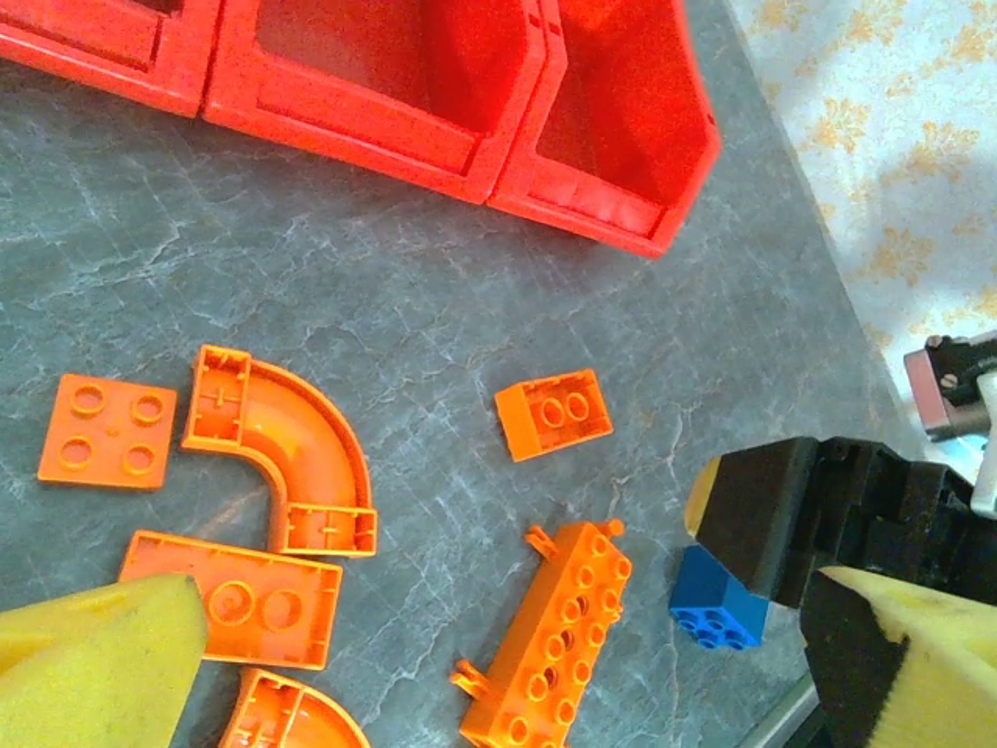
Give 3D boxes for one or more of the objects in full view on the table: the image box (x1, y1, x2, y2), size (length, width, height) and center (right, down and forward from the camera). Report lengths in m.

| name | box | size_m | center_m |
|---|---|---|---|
| orange curved track piece | [182, 346, 377, 556] | [0.085, 0.047, 0.018] | [-0.073, 0.028, 0.208] |
| orange toy brick | [495, 369, 612, 461] | [0.051, 0.033, 0.022] | [0.023, 0.019, 0.284] |

